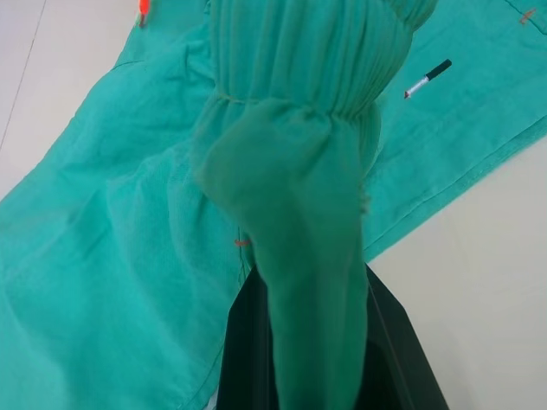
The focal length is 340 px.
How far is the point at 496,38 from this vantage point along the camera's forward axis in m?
0.146

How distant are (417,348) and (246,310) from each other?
1.32 inches

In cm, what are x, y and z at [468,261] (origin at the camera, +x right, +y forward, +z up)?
(8.0, 13.8, -2.3)

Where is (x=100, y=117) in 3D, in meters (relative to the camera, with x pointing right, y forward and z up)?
(-0.078, 0.153, 0.040)

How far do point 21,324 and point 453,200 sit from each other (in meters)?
0.197

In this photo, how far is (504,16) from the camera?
147 mm

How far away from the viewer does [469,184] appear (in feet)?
0.453

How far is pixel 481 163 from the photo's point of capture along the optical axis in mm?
137

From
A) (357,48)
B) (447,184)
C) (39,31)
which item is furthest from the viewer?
(39,31)

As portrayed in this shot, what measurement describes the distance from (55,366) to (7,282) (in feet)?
0.162

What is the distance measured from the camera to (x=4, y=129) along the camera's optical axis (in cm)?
24.6

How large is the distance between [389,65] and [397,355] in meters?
0.059

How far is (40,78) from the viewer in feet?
0.835

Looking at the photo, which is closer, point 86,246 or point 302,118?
point 302,118

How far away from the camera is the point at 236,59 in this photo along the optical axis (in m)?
0.069

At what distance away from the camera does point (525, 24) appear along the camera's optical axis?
0.144 metres

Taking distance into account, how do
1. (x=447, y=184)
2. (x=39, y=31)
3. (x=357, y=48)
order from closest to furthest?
1. (x=357, y=48)
2. (x=447, y=184)
3. (x=39, y=31)

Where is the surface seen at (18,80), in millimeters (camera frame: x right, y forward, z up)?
(-199, 262, 97)

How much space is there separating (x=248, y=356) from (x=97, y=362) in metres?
0.106

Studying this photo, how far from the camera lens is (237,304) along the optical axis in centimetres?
7.1

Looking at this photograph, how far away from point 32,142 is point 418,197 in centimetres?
24.3

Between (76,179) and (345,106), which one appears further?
(76,179)
